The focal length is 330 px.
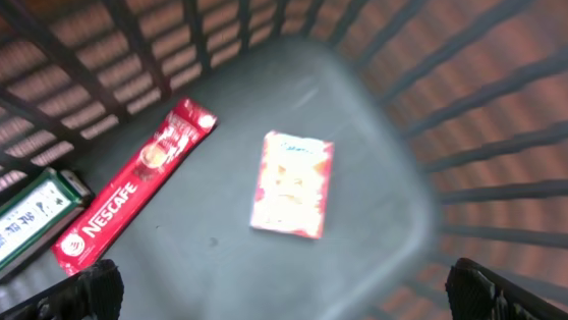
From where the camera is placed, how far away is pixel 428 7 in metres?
0.182

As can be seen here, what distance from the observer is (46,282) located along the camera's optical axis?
23.5cm

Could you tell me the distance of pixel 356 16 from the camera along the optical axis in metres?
0.234

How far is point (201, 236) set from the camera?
255mm

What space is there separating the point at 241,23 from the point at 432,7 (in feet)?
0.391

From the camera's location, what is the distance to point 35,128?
18.8 centimetres

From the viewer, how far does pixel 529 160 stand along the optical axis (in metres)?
0.183

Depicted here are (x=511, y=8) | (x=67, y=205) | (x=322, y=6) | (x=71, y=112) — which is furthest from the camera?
(x=322, y=6)

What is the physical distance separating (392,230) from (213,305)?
153 mm

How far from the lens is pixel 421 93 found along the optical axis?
22.9cm

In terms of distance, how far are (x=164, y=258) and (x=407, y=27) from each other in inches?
9.18

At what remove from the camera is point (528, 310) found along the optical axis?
0.065 meters

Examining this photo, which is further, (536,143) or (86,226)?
(86,226)

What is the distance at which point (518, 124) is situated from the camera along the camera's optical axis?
0.177m

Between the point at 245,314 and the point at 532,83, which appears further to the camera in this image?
the point at 245,314

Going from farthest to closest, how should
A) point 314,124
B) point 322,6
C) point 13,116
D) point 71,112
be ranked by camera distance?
1. point 314,124
2. point 322,6
3. point 71,112
4. point 13,116

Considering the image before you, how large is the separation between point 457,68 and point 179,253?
22.7 cm

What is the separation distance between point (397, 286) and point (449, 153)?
0.360ft

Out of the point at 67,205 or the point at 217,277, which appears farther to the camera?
the point at 217,277

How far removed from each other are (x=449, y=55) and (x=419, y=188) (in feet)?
0.402

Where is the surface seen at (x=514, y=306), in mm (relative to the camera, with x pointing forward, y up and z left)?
(68, -31, -49)

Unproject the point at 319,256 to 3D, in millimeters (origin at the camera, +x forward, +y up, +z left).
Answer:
(262, -76, -28)

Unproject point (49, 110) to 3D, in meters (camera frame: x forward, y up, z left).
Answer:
(0.182, 0.027, 0.130)
